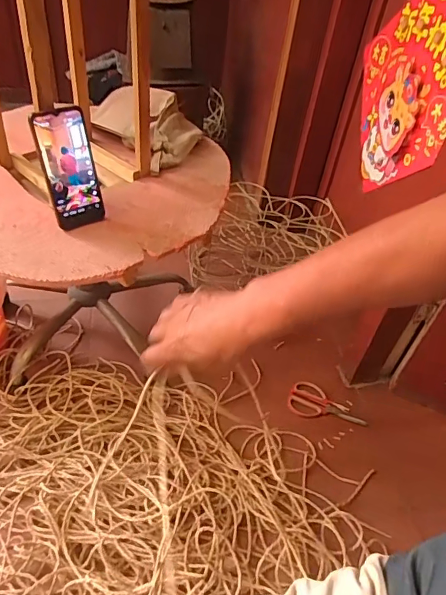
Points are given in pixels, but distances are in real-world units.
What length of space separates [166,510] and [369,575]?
0.430m

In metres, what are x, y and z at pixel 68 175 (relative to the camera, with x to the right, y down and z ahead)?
(-0.223, -0.175, 0.654)

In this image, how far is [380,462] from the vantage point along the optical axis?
898 mm

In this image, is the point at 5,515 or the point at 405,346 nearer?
the point at 5,515

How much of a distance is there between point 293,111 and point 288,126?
0.138 ft

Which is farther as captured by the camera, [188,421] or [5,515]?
[188,421]

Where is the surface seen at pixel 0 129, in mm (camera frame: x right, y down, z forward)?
(-377, -282, 765)

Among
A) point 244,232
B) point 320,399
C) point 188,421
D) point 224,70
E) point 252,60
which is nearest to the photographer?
point 188,421

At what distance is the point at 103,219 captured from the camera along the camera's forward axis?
713 millimetres

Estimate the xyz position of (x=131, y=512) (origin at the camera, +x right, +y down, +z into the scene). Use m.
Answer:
(-0.150, 0.353, 0.714)

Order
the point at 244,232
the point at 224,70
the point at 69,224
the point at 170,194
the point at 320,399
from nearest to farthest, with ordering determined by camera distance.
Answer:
the point at 69,224, the point at 170,194, the point at 320,399, the point at 244,232, the point at 224,70

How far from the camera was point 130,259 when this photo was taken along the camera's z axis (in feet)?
2.158

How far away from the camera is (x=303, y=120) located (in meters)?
1.339

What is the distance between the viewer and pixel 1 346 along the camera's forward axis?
0.932 m

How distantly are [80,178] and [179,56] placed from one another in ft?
2.573

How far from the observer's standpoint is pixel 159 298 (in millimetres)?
1190

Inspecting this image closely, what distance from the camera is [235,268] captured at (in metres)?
1.252

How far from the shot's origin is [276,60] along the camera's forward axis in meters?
1.304

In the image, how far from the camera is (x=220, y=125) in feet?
5.965

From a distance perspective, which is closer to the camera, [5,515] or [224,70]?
[5,515]

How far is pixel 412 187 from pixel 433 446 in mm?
530

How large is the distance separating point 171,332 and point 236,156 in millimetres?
1291

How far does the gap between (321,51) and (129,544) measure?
3.912ft
